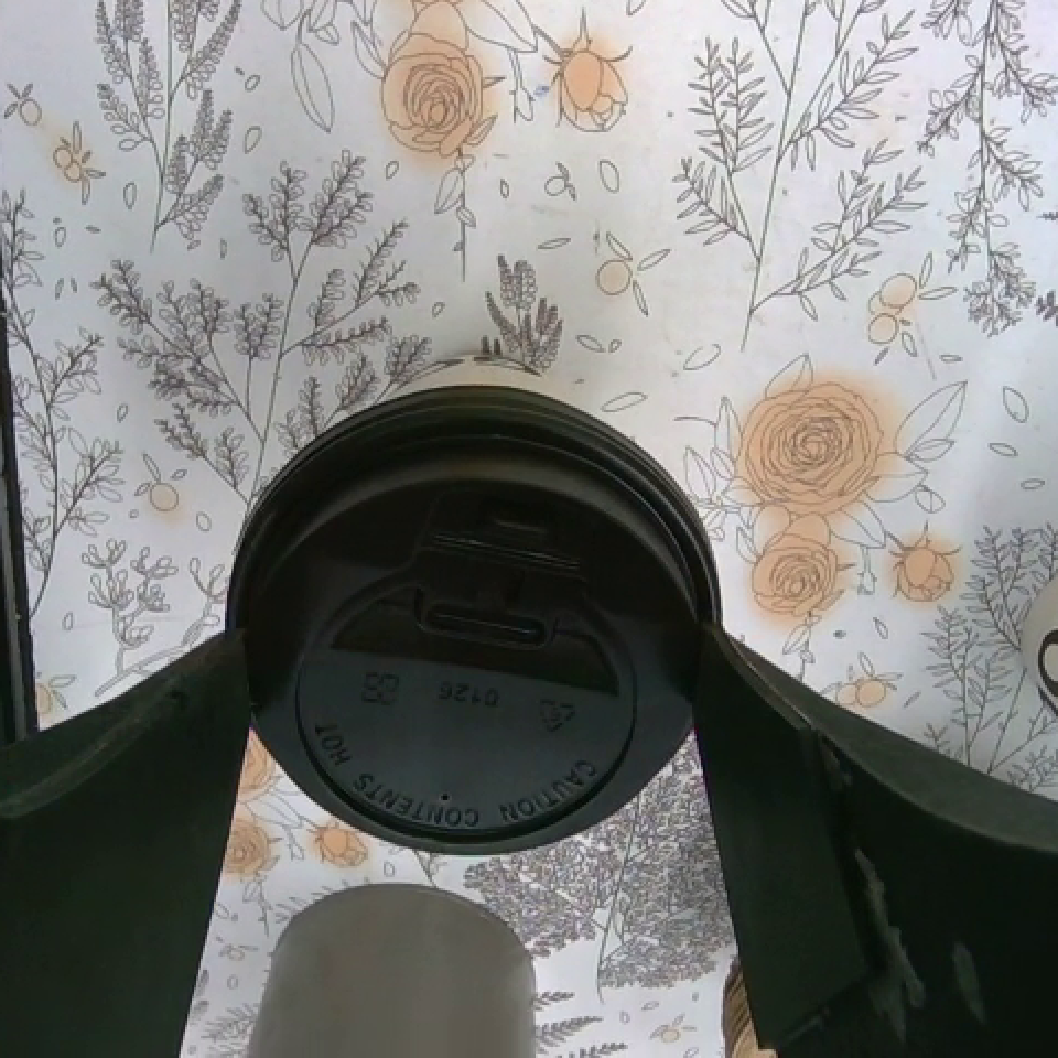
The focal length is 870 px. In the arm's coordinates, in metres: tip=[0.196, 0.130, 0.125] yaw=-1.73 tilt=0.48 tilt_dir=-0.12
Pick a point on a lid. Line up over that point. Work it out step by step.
Lid: pixel (474, 589)
Where the gripper would land: (475, 650)
Gap right in the picture ≈ 0.001 m
Gap up in the picture ≈ 0.015 m
Picture right, in the arm's axes = (cos(yaw), sin(yaw)) = (cos(-1.73), sin(-1.73)) = (-0.159, -0.987)
Picture up, in the arm's axes = (-sin(yaw), cos(yaw)) = (0.987, -0.159)
Move = gap right × picture right + gap up × picture up = 0.001 × (-0.159, -0.987) + 0.015 × (0.987, -0.159) = (0.015, -0.003) m
Target = tip + move = (0.196, 0.130) + (0.015, -0.003) = (0.211, 0.127) m
Distance to move = √(0.015² + (-0.003)²) = 0.015 m
Lined up already (within 0.02 m)? 0.015 < 0.02, so yes
